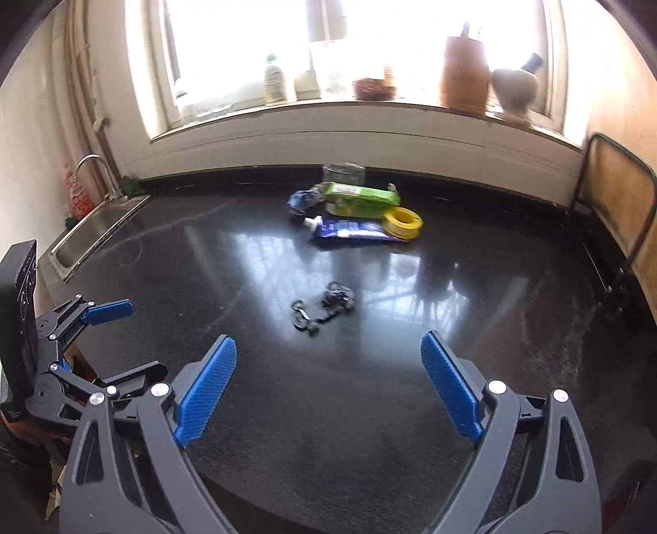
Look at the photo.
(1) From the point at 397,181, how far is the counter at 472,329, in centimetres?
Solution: About 31.6 centimetres
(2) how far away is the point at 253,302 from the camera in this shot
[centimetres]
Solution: About 29.7 centimetres
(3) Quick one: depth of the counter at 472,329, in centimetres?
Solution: About 23.9 centimetres
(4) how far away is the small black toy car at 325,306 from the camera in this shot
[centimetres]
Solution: About 28.1 centimetres
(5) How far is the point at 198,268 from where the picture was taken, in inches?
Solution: About 14.0 inches
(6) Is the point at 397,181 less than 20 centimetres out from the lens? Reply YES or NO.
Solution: NO
